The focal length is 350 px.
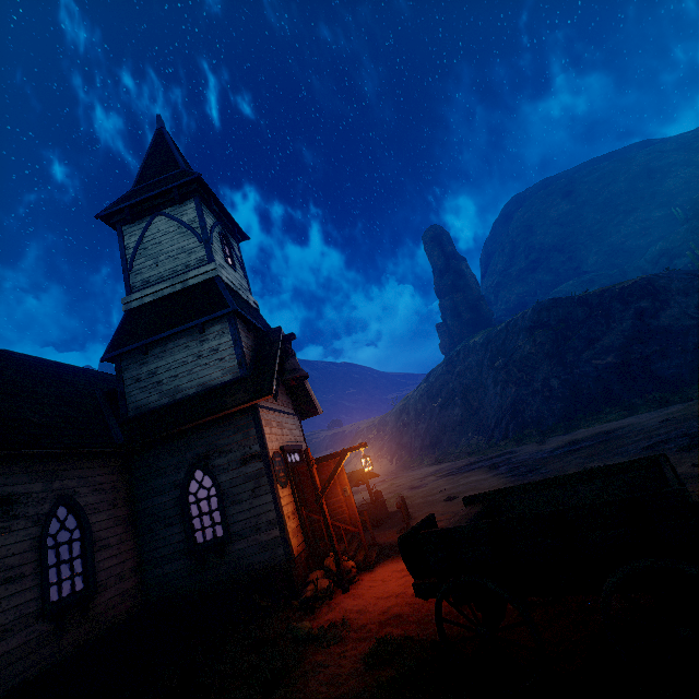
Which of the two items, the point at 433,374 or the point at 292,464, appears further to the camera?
the point at 433,374

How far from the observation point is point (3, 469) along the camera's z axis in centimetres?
688

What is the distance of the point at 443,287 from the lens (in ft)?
232

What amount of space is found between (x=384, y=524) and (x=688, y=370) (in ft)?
78.9

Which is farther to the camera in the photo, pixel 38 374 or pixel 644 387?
pixel 644 387

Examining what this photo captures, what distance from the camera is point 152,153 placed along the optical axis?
584 inches

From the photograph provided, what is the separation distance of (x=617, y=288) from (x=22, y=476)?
40.9 m

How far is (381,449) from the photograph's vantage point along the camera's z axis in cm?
5116

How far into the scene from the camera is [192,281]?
37.7ft

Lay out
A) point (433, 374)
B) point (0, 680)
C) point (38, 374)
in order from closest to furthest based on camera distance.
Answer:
point (0, 680) → point (38, 374) → point (433, 374)

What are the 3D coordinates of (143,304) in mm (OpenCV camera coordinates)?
(-6834, -1505, 11602)

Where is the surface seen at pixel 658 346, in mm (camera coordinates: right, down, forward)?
(22926, -203, 25969)

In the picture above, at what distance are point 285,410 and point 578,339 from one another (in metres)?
30.2

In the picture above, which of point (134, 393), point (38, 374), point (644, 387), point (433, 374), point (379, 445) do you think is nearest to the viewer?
point (134, 393)

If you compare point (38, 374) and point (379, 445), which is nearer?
point (38, 374)

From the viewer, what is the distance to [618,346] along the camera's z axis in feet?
92.6

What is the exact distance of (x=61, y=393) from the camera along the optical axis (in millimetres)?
10984

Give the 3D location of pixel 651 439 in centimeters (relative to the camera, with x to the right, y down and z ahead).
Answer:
(1138, 340, 1317)

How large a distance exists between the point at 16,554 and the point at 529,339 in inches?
1584

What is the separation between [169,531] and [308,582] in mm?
3883

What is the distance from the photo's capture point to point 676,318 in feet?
85.8

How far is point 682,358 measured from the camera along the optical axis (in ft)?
79.9

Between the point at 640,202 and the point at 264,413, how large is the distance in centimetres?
10321
